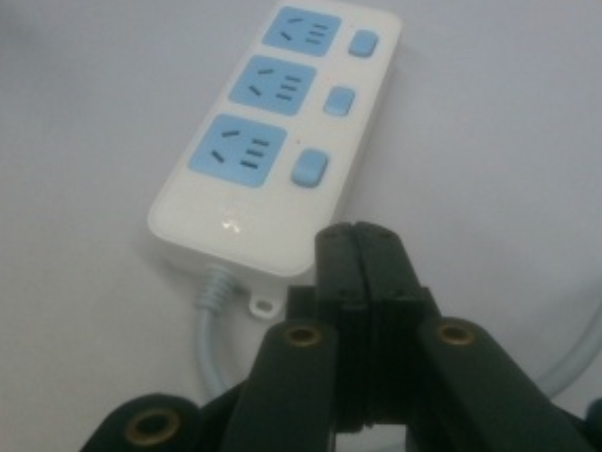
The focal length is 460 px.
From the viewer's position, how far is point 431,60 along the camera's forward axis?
272 millimetres

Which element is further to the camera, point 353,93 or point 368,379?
point 353,93

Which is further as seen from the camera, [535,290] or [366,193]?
[366,193]

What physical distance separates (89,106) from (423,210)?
0.615 ft

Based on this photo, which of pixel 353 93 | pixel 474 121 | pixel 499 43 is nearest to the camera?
pixel 353 93

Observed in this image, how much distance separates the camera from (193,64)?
0.271 meters

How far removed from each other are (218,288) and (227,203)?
0.112 ft

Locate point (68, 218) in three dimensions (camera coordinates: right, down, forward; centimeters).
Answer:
(-10.9, -0.4, 21.8)

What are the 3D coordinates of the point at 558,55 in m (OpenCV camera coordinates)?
(0.157, -0.104, 0.275)

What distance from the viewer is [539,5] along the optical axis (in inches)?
11.78

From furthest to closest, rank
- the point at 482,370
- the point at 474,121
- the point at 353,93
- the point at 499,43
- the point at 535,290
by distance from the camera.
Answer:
1. the point at 499,43
2. the point at 474,121
3. the point at 353,93
4. the point at 535,290
5. the point at 482,370

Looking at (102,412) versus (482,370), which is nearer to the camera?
(482,370)

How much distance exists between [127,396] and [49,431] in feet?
0.097

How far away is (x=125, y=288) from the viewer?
7.87 inches

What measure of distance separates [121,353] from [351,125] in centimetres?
13.8

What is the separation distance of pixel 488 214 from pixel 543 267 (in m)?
0.034

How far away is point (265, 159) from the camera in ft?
0.649

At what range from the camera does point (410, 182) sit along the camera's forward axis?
0.227 meters

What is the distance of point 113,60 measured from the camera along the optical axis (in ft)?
0.897

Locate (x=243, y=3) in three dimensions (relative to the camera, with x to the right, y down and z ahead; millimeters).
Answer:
(-37, -145, 300)

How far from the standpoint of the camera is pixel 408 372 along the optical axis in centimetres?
7.7

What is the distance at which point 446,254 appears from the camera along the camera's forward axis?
207 millimetres

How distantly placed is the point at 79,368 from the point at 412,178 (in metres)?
0.171
